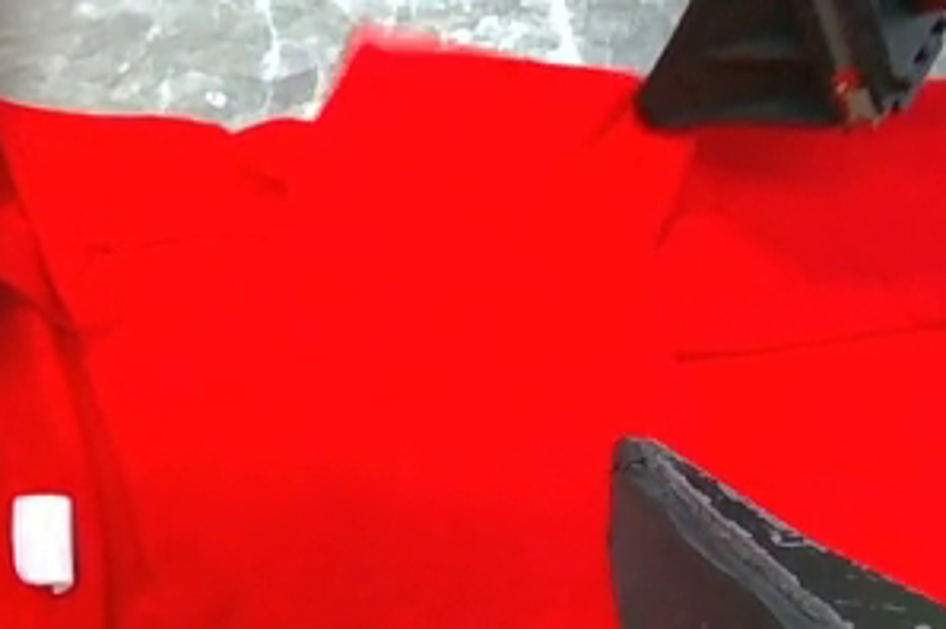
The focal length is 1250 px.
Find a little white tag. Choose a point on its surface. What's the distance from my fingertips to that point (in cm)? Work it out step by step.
Where the fingertips would meet: pixel (292, 461), depth: about 14.9 cm
Little white tag: pixel (46, 557), depth: about 35.8 cm
Ahead = object depth - fingertip depth = 35.8 - 14.9 = 20.9 cm
Right of the fingertips: about -7.9 cm
Down from the fingertips: about 5.3 cm
Total distance = sqrt(ahead^2 + right^2 + down^2) = sqrt(20.9^2 + (-7.9)^2 + 5.3^2) = 23.0 cm
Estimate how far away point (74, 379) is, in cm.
38.5
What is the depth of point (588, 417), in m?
0.418
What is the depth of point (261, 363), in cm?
40.2
